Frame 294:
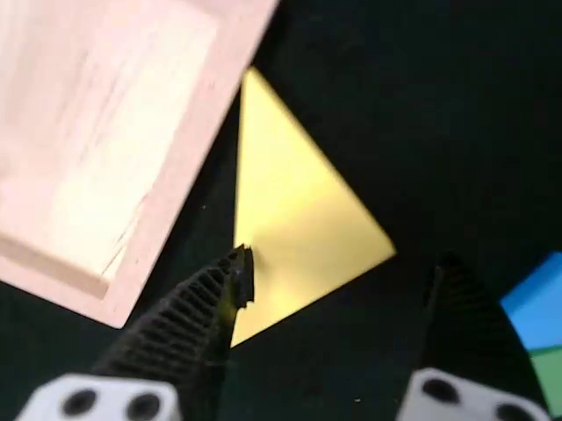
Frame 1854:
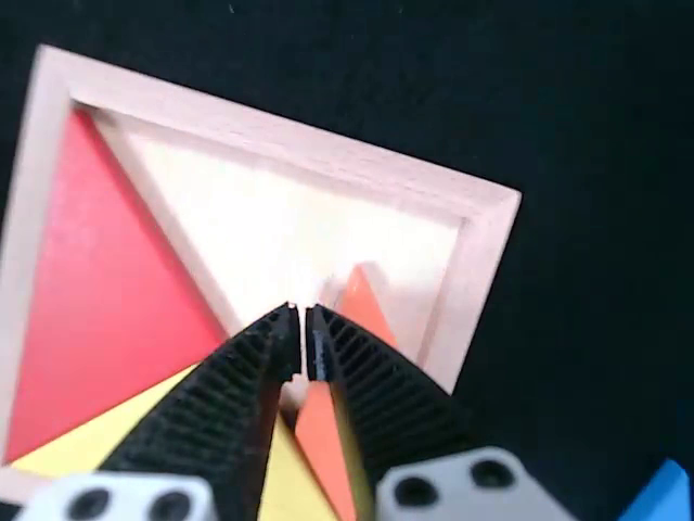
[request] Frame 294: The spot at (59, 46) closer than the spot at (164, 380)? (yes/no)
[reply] No.
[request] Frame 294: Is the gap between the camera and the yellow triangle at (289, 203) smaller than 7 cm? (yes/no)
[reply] No.
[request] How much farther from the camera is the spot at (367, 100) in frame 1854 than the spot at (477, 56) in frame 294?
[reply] 2.5 cm.
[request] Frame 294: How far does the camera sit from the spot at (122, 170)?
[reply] 12.5 cm.
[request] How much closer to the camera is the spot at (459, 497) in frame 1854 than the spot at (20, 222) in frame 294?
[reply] 6.1 cm.
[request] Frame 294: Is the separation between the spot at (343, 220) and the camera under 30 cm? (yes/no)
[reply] Yes.
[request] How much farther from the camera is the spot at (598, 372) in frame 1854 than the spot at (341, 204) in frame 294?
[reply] 2.2 cm.
